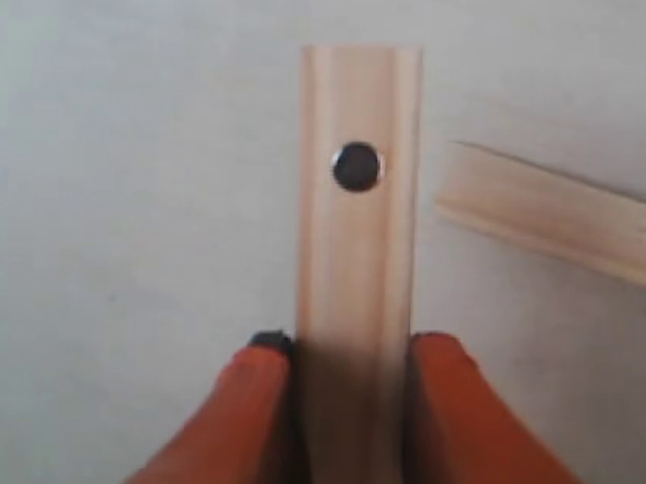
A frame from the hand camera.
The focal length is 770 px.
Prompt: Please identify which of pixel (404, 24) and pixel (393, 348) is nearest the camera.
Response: Pixel (393, 348).

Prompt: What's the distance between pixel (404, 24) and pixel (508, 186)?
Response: 4.3 centimetres.

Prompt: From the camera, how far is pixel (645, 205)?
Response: 16.7 centimetres.

